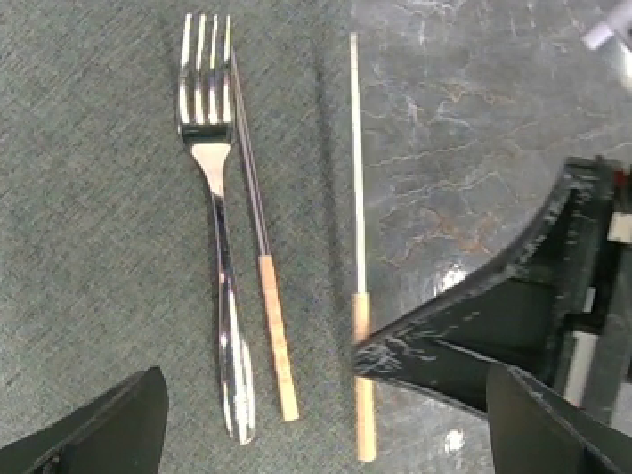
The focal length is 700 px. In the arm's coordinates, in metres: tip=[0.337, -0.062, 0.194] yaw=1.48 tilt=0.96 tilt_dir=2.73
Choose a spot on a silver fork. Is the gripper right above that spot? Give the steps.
Silver fork: pixel (205, 77)
Going straight down, the gripper lands at: (162, 342)
Error right in the image ≈ 0.019 m
Error up in the image ≈ 0.121 m
Image right, in the arm's axes = (cos(yaw), sin(yaw)) = (cos(1.48), sin(1.48)) = (0.091, 0.996)
Image up, in the arm's axes = (-sin(yaw), cos(yaw)) = (-0.996, 0.091)
Move = error right * image right + error up * image up = 0.019 * (0.091, 0.996) + 0.121 * (-0.996, 0.091) = (-0.119, 0.030) m
New position = tip + move = (0.337, -0.062) + (-0.119, 0.030) = (0.218, -0.032) m
Length of the move = sqrt((-0.119)^2 + 0.030^2) = 0.123 m
Lined up (within 0.02 m)? 0.123 >= 0.02, so no
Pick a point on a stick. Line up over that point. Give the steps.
Stick: pixel (360, 193)
Going straight down, the gripper lands at: (162, 342)
Error right in the image ≈ 0.101 m
Error up in the image ≈ 0.073 m
Image right, in the arm's axes = (cos(yaw), sin(yaw)) = (cos(1.48), sin(1.48)) = (0.091, 0.996)
Image up, in the arm's axes = (-sin(yaw), cos(yaw)) = (-0.996, 0.091)
Move = error right * image right + error up * image up = 0.101 * (0.091, 0.996) + 0.073 * (-0.996, 0.091) = (-0.064, 0.107) m
New position = tip + move = (0.337, -0.062) + (-0.064, 0.107) = (0.273, 0.045) m
Length of the move = sqrt((-0.064)^2 + 0.107^2) = 0.125 m
Lined up to begin with (within 0.02 m)? 0.125 >= 0.02, so no
